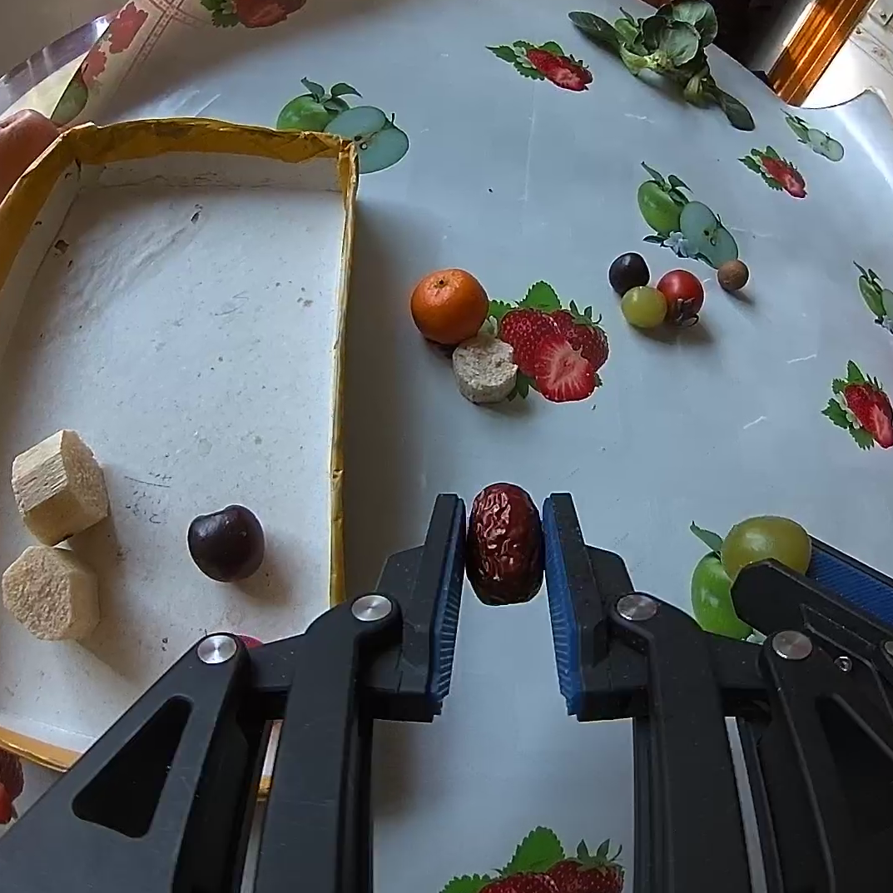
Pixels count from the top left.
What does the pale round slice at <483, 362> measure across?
about 1.1 inches
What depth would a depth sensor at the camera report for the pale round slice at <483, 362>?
about 9.0 inches
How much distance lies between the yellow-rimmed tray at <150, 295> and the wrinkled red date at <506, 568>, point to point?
about 8.5 inches
